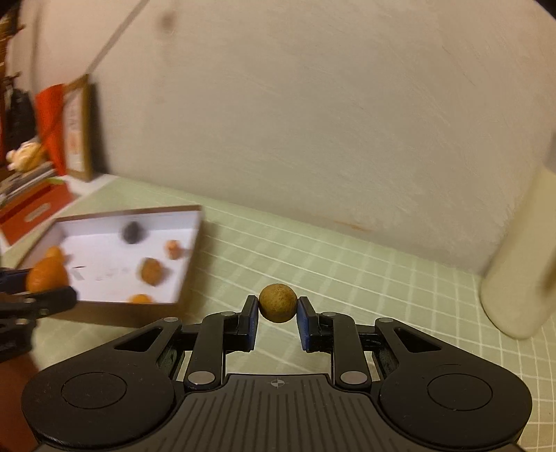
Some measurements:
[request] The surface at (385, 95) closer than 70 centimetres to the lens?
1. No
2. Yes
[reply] 2.
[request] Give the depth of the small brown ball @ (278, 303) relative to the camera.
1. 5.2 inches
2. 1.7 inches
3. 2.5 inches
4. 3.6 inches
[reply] 1.
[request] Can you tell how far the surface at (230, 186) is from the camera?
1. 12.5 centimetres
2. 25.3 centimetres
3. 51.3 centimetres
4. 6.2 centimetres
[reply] 3.
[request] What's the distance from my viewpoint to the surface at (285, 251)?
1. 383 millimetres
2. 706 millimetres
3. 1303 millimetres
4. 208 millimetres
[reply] 1.
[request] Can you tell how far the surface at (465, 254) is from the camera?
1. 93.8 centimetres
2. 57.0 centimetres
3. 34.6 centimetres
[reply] 3.
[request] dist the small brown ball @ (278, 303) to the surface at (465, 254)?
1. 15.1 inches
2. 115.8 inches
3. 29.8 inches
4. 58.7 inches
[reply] 1.
